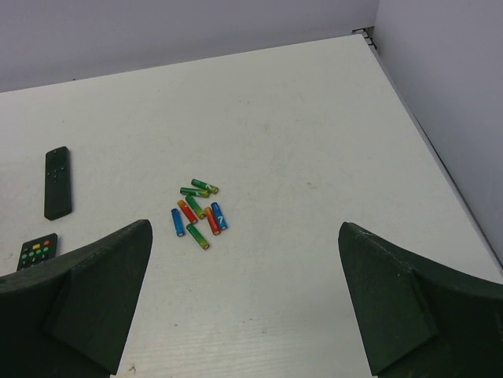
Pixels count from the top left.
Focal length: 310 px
To drag the remote control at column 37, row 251 away from the green cylindrical battery at column 191, row 228, should I pull it rightward in the picture? -> No
If the remote control rolls and bumps the green cylindrical battery at column 191, row 228, does the green cylindrical battery at column 191, row 228 get pushed right or left as the camera sees it? -> Right
Is the horizontal gap from the black remote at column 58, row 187 to the left edge bigger than half the image width? -> No
If someone wants to set a spoon beside the black remote on the same side as the gripper, which side, right or left, in the camera's view should they use? -> Right
